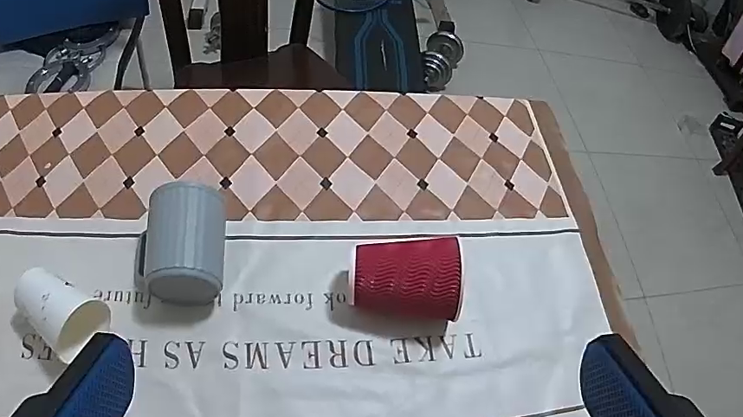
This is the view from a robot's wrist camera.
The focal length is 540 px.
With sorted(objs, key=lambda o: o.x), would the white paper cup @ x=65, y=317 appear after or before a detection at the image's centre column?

Before.

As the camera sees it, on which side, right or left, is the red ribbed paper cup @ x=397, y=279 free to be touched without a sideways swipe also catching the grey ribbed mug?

Right.

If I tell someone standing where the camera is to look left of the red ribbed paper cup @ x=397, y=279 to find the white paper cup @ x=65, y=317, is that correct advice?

Yes.

